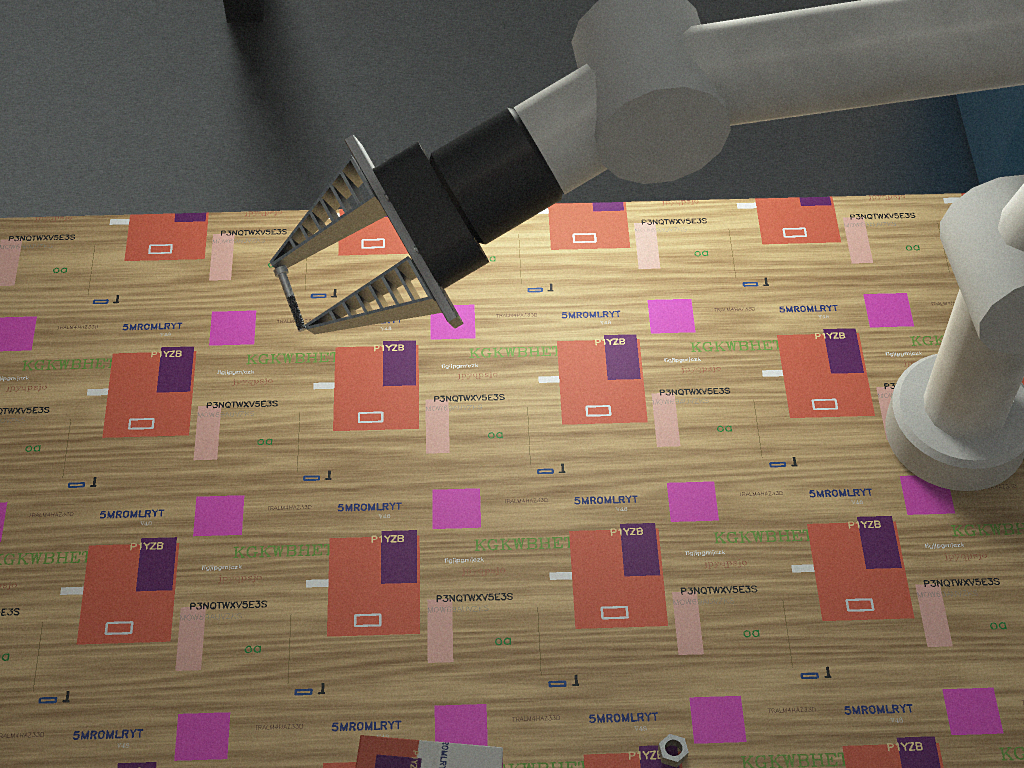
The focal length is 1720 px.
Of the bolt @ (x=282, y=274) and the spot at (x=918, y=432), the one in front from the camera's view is the bolt @ (x=282, y=274).
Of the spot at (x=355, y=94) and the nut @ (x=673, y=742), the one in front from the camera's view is the nut @ (x=673, y=742).
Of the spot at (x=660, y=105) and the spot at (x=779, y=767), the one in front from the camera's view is the spot at (x=660, y=105).
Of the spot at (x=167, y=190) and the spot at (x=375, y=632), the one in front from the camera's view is the spot at (x=375, y=632).
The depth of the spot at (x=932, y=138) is 258.5 centimeters.
